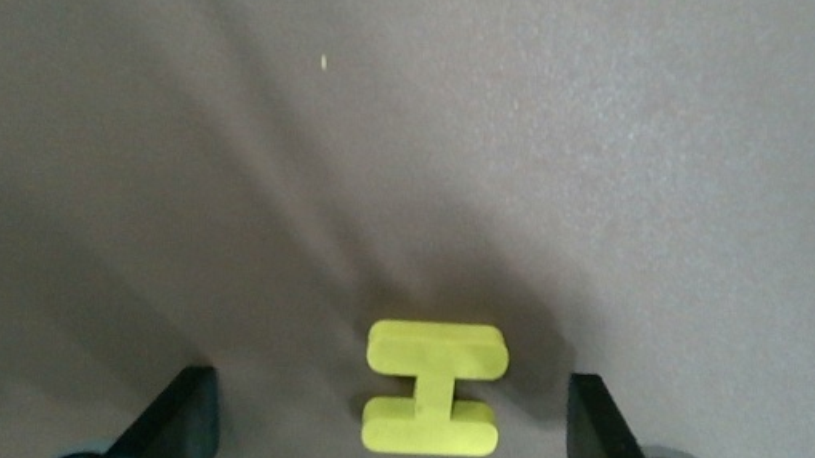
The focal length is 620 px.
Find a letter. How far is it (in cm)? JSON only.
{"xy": [433, 386], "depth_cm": 13.7}
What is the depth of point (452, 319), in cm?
14.3
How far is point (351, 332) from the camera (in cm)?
14.3
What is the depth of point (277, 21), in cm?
12.5
